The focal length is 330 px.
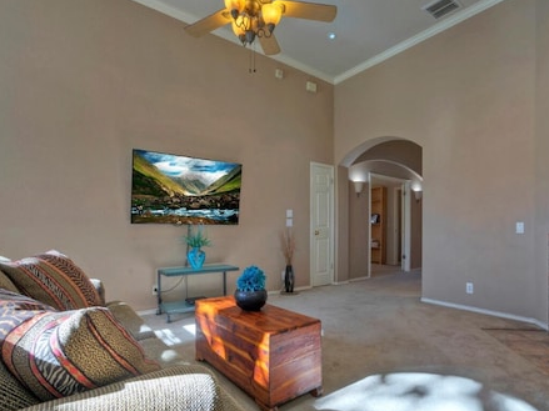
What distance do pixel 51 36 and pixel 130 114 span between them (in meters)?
0.97

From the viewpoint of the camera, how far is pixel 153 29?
4143 millimetres

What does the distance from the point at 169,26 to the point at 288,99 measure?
6.37 feet

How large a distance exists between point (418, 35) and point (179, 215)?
405cm

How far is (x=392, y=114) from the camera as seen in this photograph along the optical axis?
497 cm

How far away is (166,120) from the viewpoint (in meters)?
4.24

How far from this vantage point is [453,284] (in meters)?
4.15

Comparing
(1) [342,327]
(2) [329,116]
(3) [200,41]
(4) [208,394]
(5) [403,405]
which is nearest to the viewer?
(4) [208,394]

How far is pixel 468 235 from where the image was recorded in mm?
4009

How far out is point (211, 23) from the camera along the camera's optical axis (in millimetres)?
2851

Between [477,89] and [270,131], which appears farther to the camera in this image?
[270,131]

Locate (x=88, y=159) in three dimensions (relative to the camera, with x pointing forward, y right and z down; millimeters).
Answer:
(3749, -1946, -488)

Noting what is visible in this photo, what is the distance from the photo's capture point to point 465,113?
404cm

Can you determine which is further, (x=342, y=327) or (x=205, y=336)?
(x=342, y=327)

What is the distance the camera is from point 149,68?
412cm

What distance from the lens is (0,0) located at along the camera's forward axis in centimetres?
335

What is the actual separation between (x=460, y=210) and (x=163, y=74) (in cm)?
409

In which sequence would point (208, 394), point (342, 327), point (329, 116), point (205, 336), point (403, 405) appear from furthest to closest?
1. point (329, 116)
2. point (342, 327)
3. point (205, 336)
4. point (403, 405)
5. point (208, 394)

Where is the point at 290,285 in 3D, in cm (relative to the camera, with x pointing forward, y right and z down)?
(514, 28, 124)

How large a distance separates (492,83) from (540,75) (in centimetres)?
54

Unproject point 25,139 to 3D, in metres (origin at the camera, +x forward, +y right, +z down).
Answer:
(3.45, -2.35, -0.63)

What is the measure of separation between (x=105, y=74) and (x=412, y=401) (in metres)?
4.20

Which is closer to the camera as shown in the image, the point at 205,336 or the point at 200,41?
the point at 205,336
